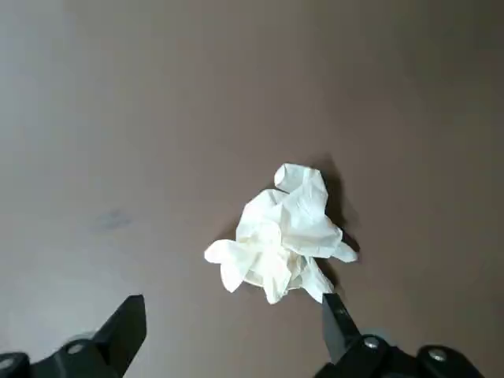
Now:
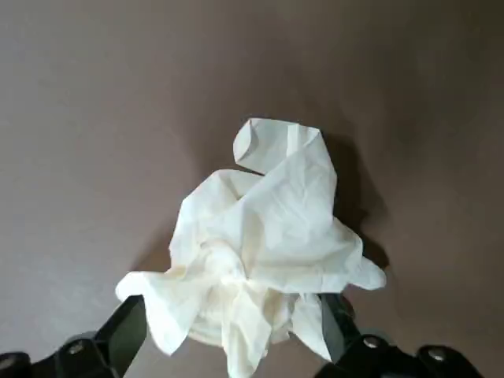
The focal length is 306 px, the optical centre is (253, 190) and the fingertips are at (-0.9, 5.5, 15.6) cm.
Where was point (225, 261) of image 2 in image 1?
[269, 234]
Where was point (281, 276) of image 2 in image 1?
[298, 244]
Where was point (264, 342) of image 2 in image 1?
[286, 283]
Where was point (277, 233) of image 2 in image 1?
[296, 223]
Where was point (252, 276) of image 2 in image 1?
[283, 243]
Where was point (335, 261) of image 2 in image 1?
[326, 240]
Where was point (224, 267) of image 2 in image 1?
[268, 238]
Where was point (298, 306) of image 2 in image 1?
[305, 269]
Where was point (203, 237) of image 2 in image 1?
[260, 220]
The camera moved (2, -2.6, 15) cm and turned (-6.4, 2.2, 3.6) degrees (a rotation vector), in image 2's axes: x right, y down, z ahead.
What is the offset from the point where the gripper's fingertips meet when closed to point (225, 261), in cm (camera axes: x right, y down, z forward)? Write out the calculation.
In image 1: (269, 234)
Lens distortion: small
Corrected for the turn = (269, 234) rotated by (6.4, -2.2, -3.6) degrees = (259, 199)
Shift in y = 199 - 261 = -62 px
Pixels from centre = 199 - 190 = 9 px
Depth = (focal length * move down - pixels from centre * move ahead) / shift = (306 * (-2.6) - 9 * 15) / (-62) = (-795.6 - 135) / (-62) = -930.6 / (-62) = 15.0 cm
Right of the camera = (x - centre x) * depth / focal length = (225 - 253) * 15.0 / 306 = -1.4 cm
Down from the camera = (y - centre y) * depth / focal length = (261 - 190) * 15.0 / 306 = 3.5 cm
Offset = (right, down, depth) - fingertips = (-1.4, 3.5, 15.0) - (-0.9, 5.5, 15.6) = (-0.5, -2.0, -0.6) cm
Between the fingers? no
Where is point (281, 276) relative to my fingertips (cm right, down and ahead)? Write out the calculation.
In image 1: (298, 244)
Lens distortion: small
Corrected for the turn = (298, 244) rotated by (6.4, -2.2, -3.6) degrees = (288, 207)
Shift in y = 207 - 276 = -69 px
Pixels from centre = 207 - 190 = 17 px
Depth = (focal length * move down - pixels from centre * move ahead) / shift = (306 * (-2.6) - 17 * 15) / (-69) = (-795.6 - 255) / (-69) = -1050.6 / (-69) = 15.2 cm
Right of the camera = (x - centre x) * depth / focal length = (281 - 253) * 15.2 / 306 = 1.4 cm
Down from the camera = (y - centre y) * depth / focal length = (276 - 190) * 15.2 / 306 = 4.3 cm
Offset = (right, down, depth) - fingertips = (1.4, 4.3, 15.2) - (-0.9, 5.5, 15.6) = (2.3, -1.2, -0.4) cm
Between the fingers? maybe
